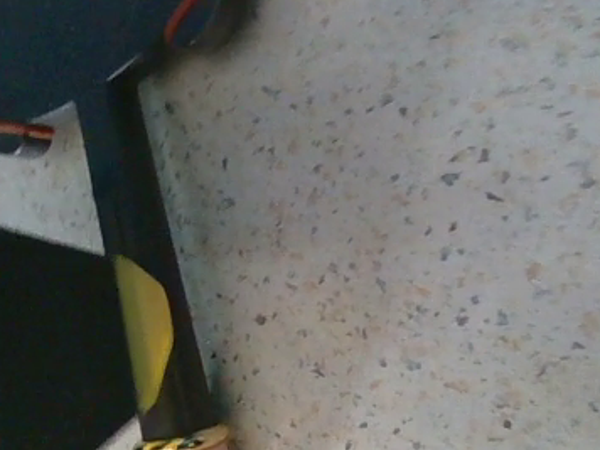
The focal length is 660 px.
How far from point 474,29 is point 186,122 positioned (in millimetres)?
94

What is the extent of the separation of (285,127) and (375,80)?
1.17 inches

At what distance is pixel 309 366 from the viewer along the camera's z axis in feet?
0.613

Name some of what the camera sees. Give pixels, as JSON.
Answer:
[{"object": "brush", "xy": [139, 263]}]

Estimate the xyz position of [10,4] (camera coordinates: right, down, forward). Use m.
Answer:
(-0.098, -0.075, 0.231)

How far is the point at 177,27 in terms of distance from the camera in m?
0.187

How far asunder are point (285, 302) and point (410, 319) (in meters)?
0.039

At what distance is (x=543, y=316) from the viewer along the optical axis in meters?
0.150

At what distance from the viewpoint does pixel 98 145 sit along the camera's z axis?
0.202 m

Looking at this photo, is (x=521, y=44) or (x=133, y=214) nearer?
(x=521, y=44)

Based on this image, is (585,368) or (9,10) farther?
(9,10)

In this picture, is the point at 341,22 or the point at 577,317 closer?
the point at 577,317

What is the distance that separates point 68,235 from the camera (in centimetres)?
24.7

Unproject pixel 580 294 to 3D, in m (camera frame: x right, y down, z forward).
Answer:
(0.063, 0.015, 0.146)

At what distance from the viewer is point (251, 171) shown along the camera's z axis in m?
0.197

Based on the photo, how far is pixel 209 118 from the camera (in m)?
0.205

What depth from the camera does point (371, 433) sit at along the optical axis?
0.576ft

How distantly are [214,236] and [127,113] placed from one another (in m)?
0.045
